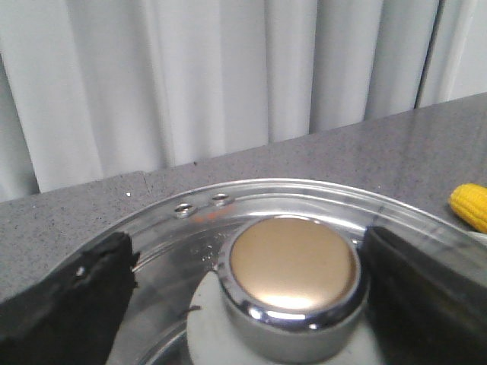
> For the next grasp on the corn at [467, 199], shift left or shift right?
right
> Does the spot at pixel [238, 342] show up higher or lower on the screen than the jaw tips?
lower
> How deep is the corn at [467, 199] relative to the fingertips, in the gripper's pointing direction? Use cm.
26.4
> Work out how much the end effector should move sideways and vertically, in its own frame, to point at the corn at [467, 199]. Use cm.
right 24.1, down 10.1
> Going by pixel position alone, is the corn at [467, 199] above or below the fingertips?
above
